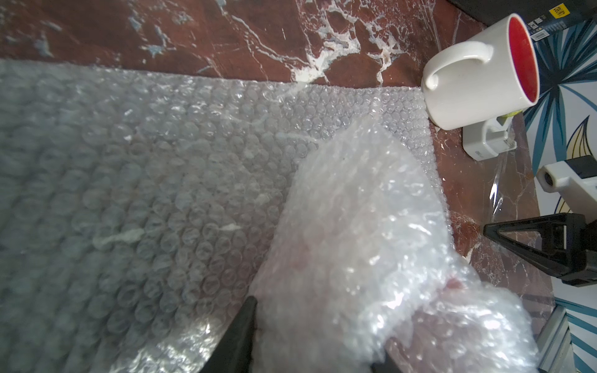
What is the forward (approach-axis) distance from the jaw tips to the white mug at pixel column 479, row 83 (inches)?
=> Still 6.4 in.
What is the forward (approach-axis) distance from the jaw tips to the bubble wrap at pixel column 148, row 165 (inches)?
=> Still 1.7 in.
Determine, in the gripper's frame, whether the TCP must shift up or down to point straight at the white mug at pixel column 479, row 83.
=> The gripper should go up.
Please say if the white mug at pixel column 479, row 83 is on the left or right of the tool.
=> right
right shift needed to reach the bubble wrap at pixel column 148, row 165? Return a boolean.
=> false
